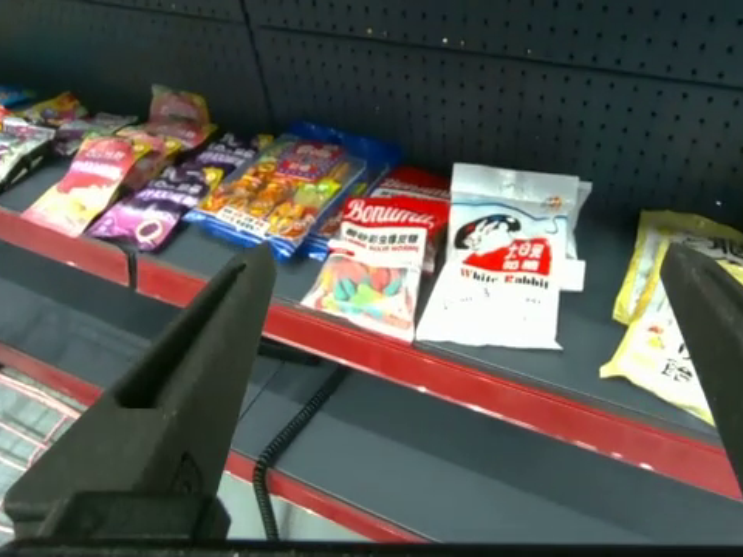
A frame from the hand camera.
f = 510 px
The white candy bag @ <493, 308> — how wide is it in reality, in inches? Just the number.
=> 4.7
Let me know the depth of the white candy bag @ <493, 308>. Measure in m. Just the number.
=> 0.501
